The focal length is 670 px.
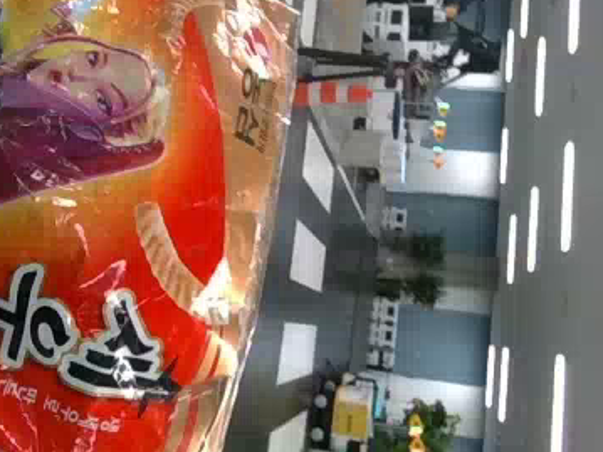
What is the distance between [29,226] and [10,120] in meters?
0.03

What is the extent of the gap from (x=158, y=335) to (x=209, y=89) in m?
0.07

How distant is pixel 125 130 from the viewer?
179 mm

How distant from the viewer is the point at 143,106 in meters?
0.18

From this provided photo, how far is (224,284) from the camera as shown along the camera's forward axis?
19.9 cm

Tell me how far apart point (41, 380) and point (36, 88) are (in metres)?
0.08

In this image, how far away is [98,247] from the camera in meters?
0.18

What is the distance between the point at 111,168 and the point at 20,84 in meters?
0.03

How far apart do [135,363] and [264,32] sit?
0.365 ft

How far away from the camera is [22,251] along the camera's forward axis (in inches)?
6.61

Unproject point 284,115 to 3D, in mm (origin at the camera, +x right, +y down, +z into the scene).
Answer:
(-6, -38, 225)

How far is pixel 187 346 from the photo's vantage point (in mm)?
192

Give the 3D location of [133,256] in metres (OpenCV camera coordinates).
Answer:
(-0.046, 0.008, 0.181)

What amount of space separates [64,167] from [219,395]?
82 mm

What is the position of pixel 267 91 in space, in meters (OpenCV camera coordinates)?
(-0.011, -0.044, 0.213)

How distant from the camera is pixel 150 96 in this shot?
0.18 meters

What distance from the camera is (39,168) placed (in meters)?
0.17

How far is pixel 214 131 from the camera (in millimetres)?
195
